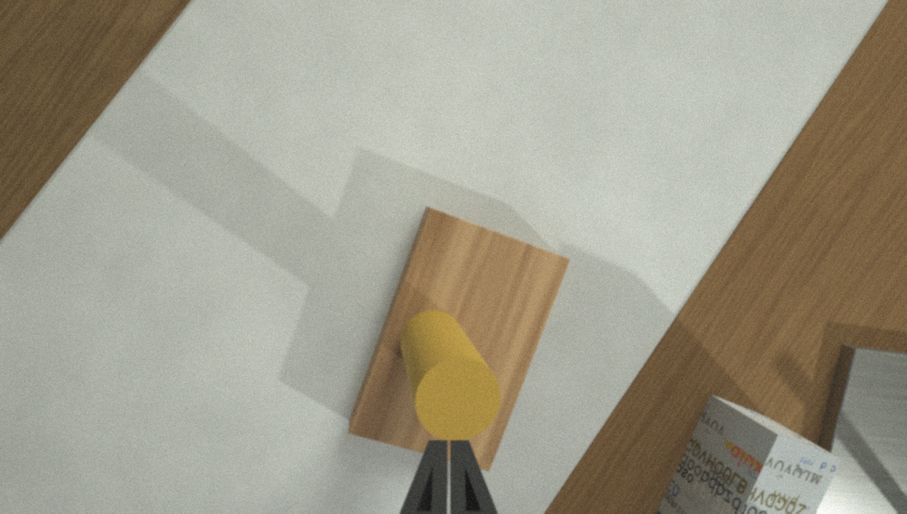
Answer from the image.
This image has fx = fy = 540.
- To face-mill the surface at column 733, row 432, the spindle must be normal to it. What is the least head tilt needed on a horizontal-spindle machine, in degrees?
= 0
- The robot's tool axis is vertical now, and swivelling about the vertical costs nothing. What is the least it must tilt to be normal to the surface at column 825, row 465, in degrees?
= 0
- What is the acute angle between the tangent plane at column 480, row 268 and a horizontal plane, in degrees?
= 0
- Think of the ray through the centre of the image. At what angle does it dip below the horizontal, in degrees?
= 78
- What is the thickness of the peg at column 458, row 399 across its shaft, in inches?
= 1
